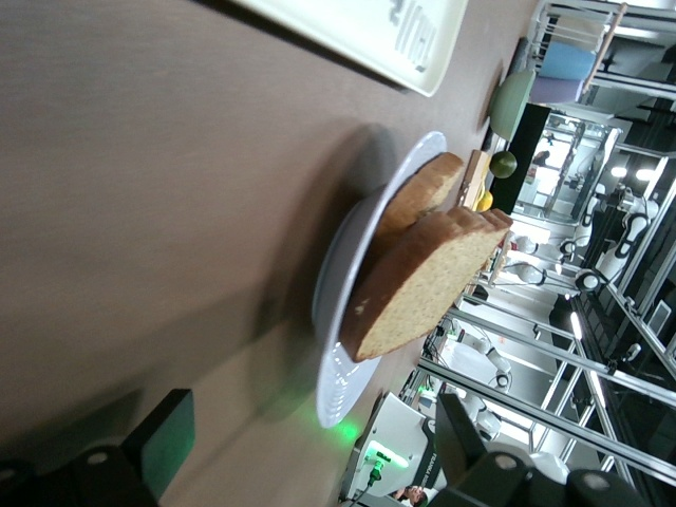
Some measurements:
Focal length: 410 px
[request] would 9 centimeters of forward travel leave the gripper short of the slice located at (414, 284)
[reply] no
[request] Up or down relative to the camera picture to get the arm pointing at the slice located at (414, 284)? Use a full sentence.
[reply] In the camera picture, the vertical way to aim at the slice located at (414, 284) is up.
[request] Right or left: which way to slide the gripper toward the slice located at (414, 284)? Use a full sentence.
[reply] Measured against the claw, the slice located at (414, 284) lies right.
